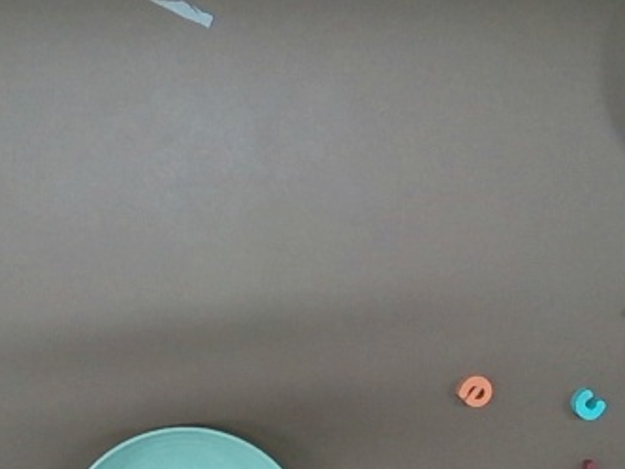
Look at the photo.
Prompt: Estimate depth: point x=311, y=368.
Response: 57.8 centimeters

Prompt: How far is point x=464, y=14 away from point x=599, y=366?
Response: 30.2 centimeters

Prompt: Guess how far point x=503, y=434 is from the lens.
Response: 60.4 centimeters

Prompt: In three-dimensional space, how far apart are point x=283, y=202 and point x=503, y=434?
Response: 26.0 centimeters

Prompt: So how far away from us is point x=202, y=234 in this picture?
Response: 56.3 centimeters

